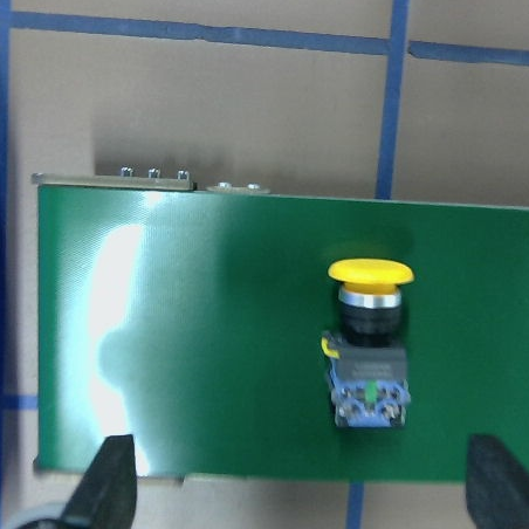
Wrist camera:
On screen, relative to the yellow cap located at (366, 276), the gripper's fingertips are lower.
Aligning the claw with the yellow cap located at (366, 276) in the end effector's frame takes 3.9 centimetres right and 3.3 centimetres up.
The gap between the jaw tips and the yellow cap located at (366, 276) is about 12.3 centimetres.
